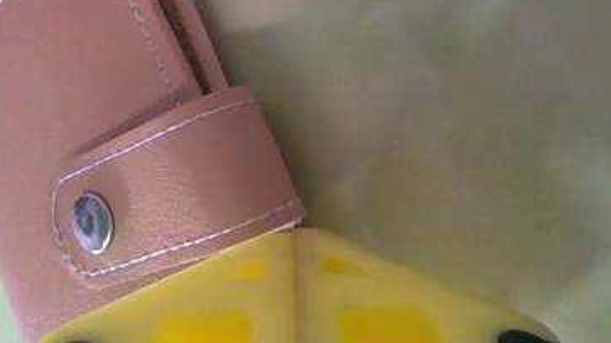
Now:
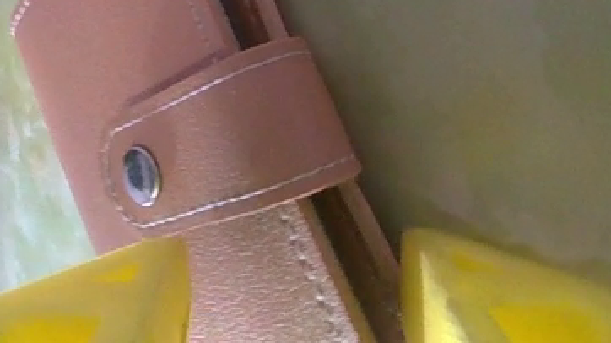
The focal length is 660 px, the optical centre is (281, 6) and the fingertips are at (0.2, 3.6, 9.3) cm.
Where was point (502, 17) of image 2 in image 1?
[413, 97]
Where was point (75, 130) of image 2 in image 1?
[6, 176]
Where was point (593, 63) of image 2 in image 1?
[488, 145]
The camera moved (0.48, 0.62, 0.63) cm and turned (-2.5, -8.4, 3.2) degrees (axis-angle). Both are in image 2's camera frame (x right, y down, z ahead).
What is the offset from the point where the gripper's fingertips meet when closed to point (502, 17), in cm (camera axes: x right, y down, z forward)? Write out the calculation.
Match in image 1: (413, 97)
Lens distortion: small
Without the rotation = (413, 97) rotated by (2.5, 8.4, -3.2) degrees = (521, 60)
Shift in y = 60 - 17 = 43 px
Pixels from centre = 60 - 6 = 54 px
Depth = (focal length * move down - pixels from centre * move ahead) / shift = (660 * 0.62 - 54 * 0.63) / 43 = (409.2 - 34.02) / 43 = 375.18 / 43 = 8.7 cm
Right of the camera = (x - centre x) * depth / focal length = (502 - 281) * 8.7 / 660 = 2.9 cm
Down from the camera = (y - centre y) * depth / focal length = (17 - 6) * 8.7 / 660 = 0.1 cm
Offset = (right, down, depth) - fingertips = (2.9, 0.1, 8.7) - (0.2, 3.6, 9.3) = (2.7, -3.5, -0.6) cm
Between the fingers? no
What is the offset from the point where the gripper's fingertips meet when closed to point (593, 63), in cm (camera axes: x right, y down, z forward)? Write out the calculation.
Match in image 1: (488, 145)
Lens distortion: small
Without the rotation = (488, 145) rotated by (2.5, 8.4, -3.2) degrees = (605, 107)
Shift in y = 107 - 63 = 44 px
Pixels from centre = 107 - 6 = 101 px
Depth = (focal length * move down - pixels from centre * move ahead) / shift = (660 * 0.62 - 101 * 0.63) / 44 = (409.2 - 63.63) / 44 = 345.57 / 44 = 7.9 cm
Right of the camera = (x - centre x) * depth / focal length = (593 - 281) * 7.9 / 660 = 3.7 cm
Down from the camera = (y - centre y) * depth / focal length = (63 - 6) * 7.9 / 660 = 0.7 cm
Offset = (right, down, depth) - fingertips = (3.7, 0.7, 7.9) - (0.2, 3.6, 9.3) = (3.5, -2.9, -1.4) cm
Between the fingers? no
